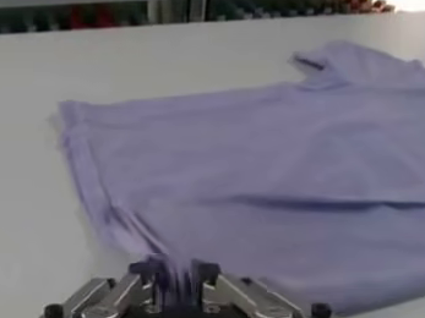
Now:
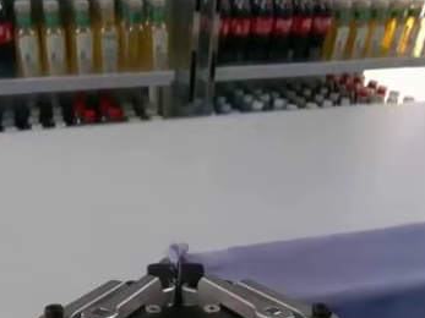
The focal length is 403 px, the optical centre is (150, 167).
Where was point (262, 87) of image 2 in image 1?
[263, 4]
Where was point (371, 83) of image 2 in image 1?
[378, 3]
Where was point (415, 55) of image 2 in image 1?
out of view
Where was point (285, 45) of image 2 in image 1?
out of view
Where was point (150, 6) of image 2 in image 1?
out of view
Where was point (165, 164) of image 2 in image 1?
[150, 64]
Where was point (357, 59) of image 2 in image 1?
out of view
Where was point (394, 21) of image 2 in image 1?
out of view
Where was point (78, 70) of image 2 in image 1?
out of view
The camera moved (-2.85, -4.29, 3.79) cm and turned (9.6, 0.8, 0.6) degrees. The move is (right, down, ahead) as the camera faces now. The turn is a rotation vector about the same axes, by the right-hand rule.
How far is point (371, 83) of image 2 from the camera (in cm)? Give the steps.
Same point in image 1: (378, 3)
Lens distortion: small
Corrected for the turn = (378, 3) rotated by (-9.6, -0.8, -0.6) degrees = (358, 76)
Disparity in x = 358 − 371 = -13 px
Pixels from centre = 358 − 150 = 208 px
Depth = (focal length × move right − pixels from centre × move ahead) ÷ disparity = (403 × (-2.85) − 208 × 3.79) ÷ (-13) = (-1148.55 − 788.32) ÷ (-13) = -1936.87 ÷ (-13) = 149.0 cm
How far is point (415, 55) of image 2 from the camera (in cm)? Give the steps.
Same point in image 1: out of view, so can't triangulate
Depth ≈ 140.9 cm
